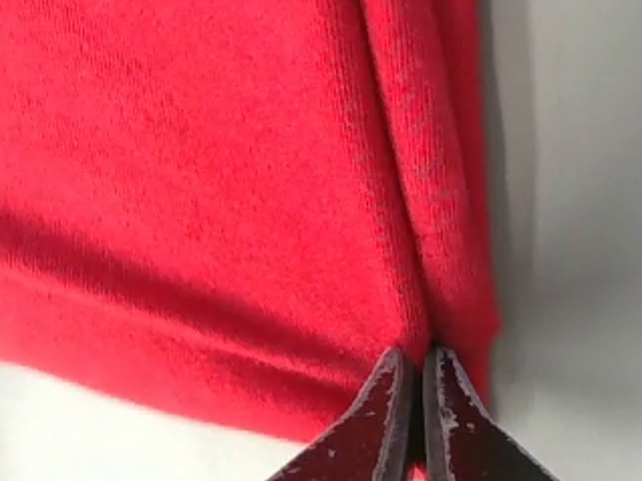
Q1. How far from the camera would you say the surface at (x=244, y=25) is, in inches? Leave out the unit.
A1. 5.9

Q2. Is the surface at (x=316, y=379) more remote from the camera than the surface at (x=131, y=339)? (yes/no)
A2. No.

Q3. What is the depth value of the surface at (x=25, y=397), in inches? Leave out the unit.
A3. 10.3

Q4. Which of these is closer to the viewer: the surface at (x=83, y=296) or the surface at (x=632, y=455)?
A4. surface at (x=632, y=455)

